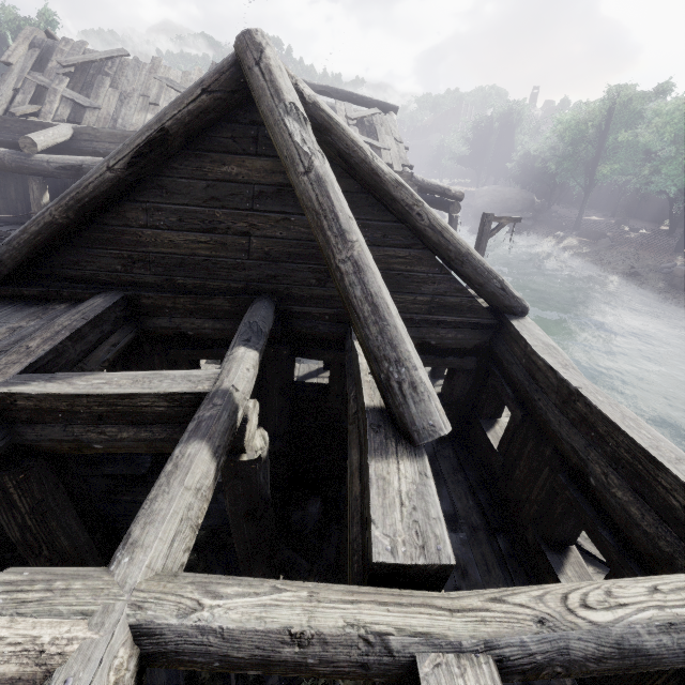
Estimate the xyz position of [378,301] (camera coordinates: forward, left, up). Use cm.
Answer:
(308, -32, 37)

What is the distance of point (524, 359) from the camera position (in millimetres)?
5070

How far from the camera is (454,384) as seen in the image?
6688 mm

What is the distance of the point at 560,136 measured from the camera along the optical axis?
33.5 meters

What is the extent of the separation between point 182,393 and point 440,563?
255 centimetres

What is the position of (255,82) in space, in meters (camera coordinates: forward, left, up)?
(3.68, 0.94, 2.79)

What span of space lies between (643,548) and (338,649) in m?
3.01

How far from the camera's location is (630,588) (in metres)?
1.94

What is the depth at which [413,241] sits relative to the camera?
5.17m

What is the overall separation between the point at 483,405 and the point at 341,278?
4600 millimetres

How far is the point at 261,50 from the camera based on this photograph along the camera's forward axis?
12.2ft

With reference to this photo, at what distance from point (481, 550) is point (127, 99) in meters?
17.1

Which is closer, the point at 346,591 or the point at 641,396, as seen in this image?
the point at 346,591

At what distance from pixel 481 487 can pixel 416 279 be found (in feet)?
13.2

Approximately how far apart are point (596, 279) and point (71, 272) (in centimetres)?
3018

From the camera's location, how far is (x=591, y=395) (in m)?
3.90

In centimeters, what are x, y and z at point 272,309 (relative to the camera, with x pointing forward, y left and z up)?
(521, 107, 50)

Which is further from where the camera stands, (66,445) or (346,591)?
(66,445)

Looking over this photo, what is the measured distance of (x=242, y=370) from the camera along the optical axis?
11.7ft

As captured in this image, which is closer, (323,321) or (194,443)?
(194,443)

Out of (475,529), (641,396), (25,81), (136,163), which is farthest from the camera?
(641,396)

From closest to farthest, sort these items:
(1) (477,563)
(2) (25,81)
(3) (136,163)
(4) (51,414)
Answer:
(4) (51,414)
(3) (136,163)
(1) (477,563)
(2) (25,81)

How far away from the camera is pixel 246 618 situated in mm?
1717
